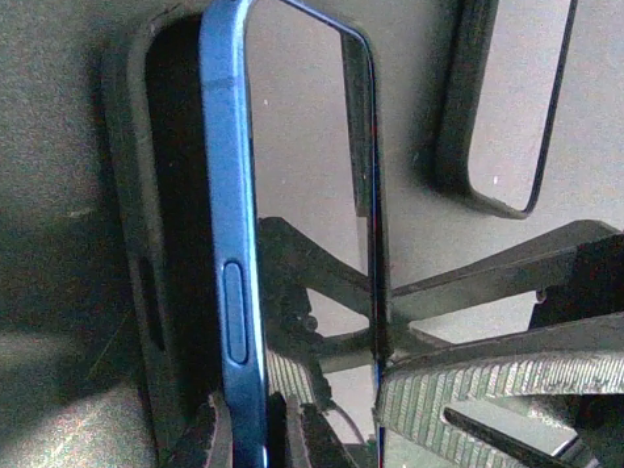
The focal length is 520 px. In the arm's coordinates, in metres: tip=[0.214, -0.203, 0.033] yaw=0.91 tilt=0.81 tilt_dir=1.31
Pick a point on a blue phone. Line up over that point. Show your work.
Blue phone: pixel (287, 71)
Where the gripper would land: (258, 430)
Error right in the image ≈ 0.017 m
Error up in the image ≈ 0.068 m
Image right, in the arm's axes = (cos(yaw), sin(yaw)) = (cos(0.91), sin(0.91)) = (0.614, 0.790)
Image up, in the arm's axes = (-sin(yaw), cos(yaw)) = (-0.790, 0.614)
Move = error right × image right + error up × image up = 0.017 × (0.614, 0.790) + 0.068 × (-0.790, 0.614) = (-0.043, 0.055) m
Target = tip + move = (0.214, -0.203) + (-0.043, 0.055) = (0.171, -0.148) m
Length of the move = √((-0.043)² + 0.055²) = 0.070 m
Lined up before the move (within 0.02 m)? 0.070 ≥ 0.02, so no
